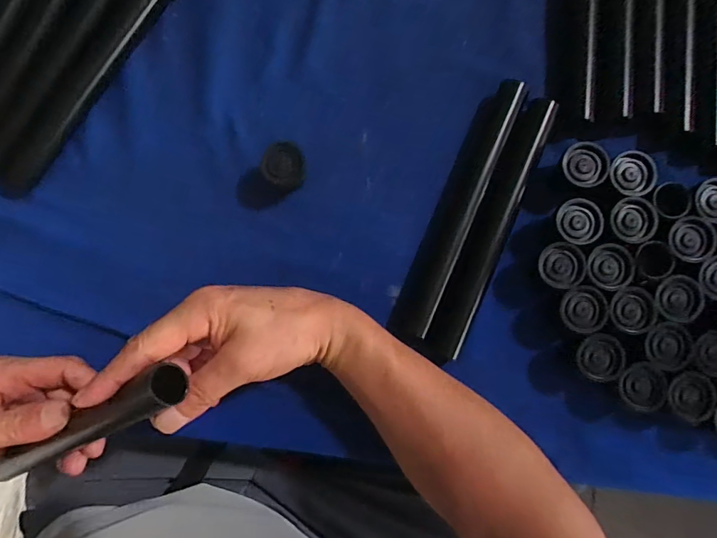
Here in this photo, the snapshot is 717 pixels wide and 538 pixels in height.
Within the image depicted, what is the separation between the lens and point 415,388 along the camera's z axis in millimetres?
297

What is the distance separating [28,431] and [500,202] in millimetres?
361

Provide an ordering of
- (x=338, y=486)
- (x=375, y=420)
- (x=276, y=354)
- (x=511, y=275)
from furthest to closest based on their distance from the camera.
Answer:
(x=338, y=486) > (x=511, y=275) > (x=375, y=420) > (x=276, y=354)

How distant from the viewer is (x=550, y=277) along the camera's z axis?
33.1 centimetres

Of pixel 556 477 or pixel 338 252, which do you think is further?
pixel 338 252

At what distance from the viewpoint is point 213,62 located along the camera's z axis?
37.7 centimetres

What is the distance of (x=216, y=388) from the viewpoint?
0.265 meters

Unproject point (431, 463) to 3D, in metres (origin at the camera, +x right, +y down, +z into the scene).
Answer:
(0.051, 0.135, 0.301)

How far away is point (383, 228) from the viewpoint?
0.371 m

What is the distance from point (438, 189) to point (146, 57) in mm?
274

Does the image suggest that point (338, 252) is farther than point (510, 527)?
Yes

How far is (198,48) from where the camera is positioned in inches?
14.86

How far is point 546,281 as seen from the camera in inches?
13.00

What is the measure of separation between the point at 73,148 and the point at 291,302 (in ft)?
0.820

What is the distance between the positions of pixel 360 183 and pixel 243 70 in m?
0.142

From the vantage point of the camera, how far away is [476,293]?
1.117ft

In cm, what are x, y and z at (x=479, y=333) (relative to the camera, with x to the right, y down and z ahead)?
(10.7, 5.7, 38.6)

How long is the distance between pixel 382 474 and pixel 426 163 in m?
0.294

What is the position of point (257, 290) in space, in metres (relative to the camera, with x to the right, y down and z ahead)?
(-0.066, 0.014, 0.285)

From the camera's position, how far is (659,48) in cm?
35.0

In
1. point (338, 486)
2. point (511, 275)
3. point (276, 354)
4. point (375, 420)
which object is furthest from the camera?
point (338, 486)

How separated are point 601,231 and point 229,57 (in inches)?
13.24
